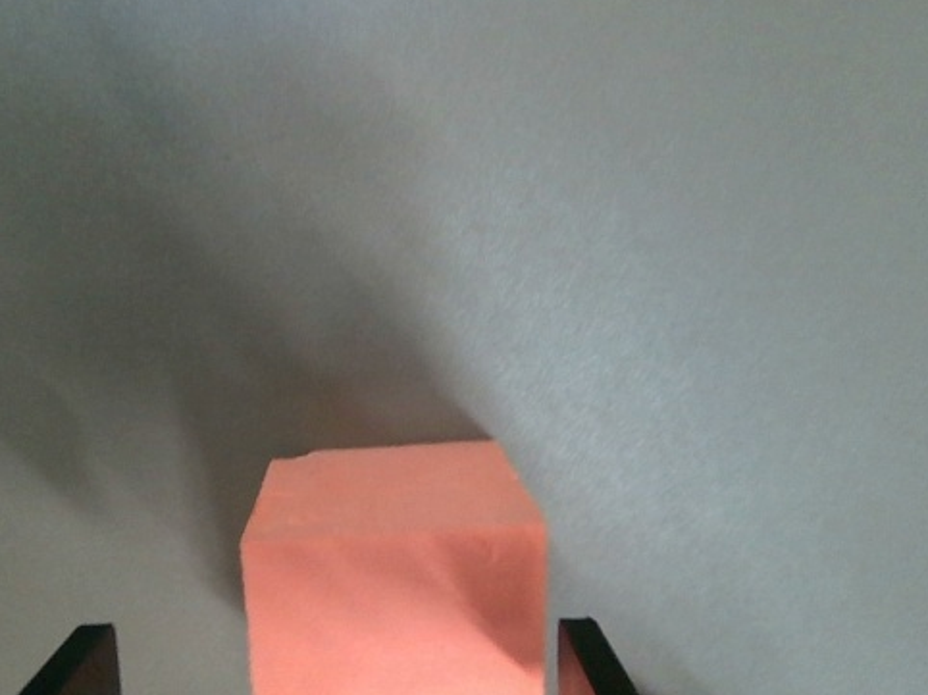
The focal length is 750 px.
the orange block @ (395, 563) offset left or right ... right: 12 millimetres
